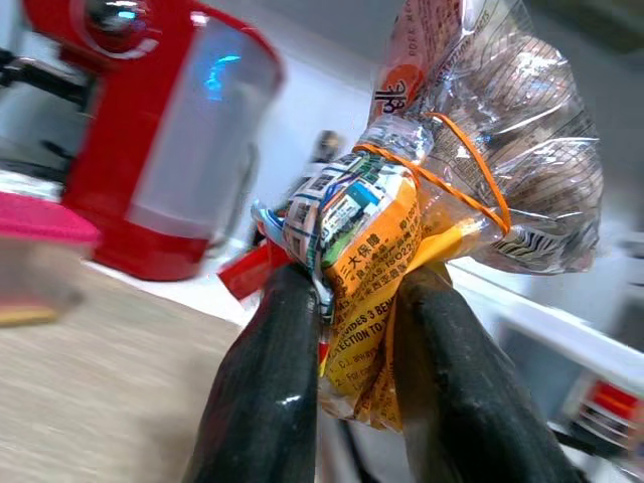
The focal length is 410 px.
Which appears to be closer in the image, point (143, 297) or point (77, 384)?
point (77, 384)

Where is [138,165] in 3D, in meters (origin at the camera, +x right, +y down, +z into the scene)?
(-0.169, -0.067, 0.380)

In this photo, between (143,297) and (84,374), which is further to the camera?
(143,297)

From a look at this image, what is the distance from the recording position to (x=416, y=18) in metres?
0.107

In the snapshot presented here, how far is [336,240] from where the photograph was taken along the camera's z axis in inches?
2.99

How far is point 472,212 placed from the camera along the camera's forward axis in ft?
0.300

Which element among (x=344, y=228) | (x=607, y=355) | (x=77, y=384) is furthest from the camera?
(x=607, y=355)

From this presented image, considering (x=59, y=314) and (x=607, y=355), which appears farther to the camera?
(x=607, y=355)

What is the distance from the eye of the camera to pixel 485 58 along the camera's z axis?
0.097 meters

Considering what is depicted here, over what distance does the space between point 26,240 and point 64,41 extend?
249mm

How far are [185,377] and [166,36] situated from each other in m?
0.294

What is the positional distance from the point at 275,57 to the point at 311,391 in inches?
16.79

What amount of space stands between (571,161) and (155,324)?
0.999 feet

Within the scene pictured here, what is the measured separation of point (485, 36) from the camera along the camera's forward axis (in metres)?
0.097

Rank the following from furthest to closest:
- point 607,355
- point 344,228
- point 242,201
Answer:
point 242,201 > point 607,355 > point 344,228

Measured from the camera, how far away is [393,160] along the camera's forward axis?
0.087 metres

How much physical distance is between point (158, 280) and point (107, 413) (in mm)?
228

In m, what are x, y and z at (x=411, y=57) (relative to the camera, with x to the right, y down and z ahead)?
(0.024, -0.047, 0.107)

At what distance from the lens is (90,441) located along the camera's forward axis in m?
0.177

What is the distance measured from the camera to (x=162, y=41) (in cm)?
36.5

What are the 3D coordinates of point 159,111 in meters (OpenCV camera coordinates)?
(-0.148, -0.116, 0.376)

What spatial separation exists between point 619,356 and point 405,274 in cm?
34.8

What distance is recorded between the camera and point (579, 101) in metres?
0.099
